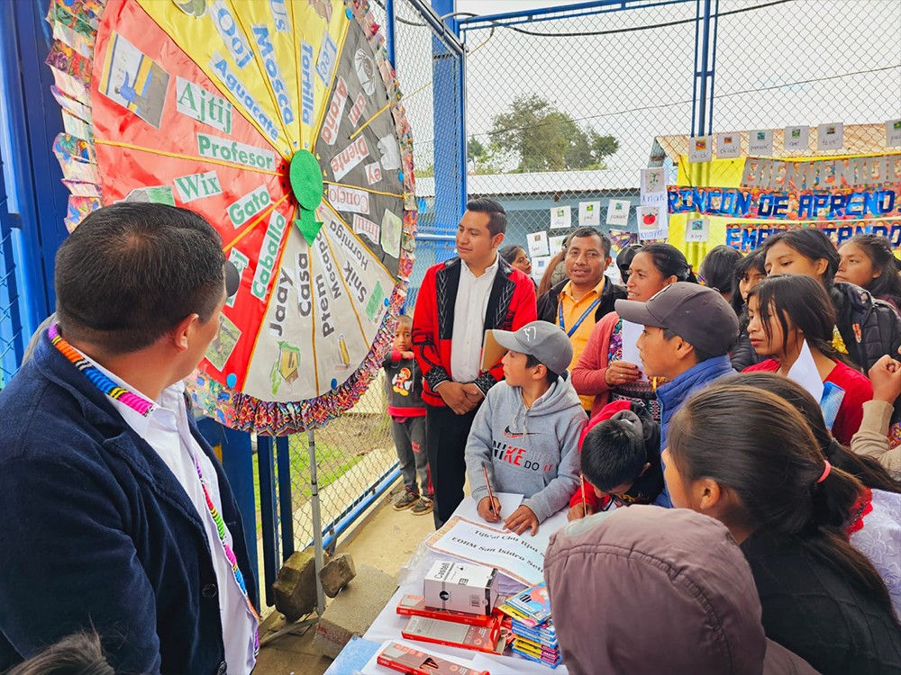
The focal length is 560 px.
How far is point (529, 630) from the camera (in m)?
1.348
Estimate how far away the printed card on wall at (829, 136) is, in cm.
513.3
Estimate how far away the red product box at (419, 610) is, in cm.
145.7
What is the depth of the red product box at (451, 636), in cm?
139.6
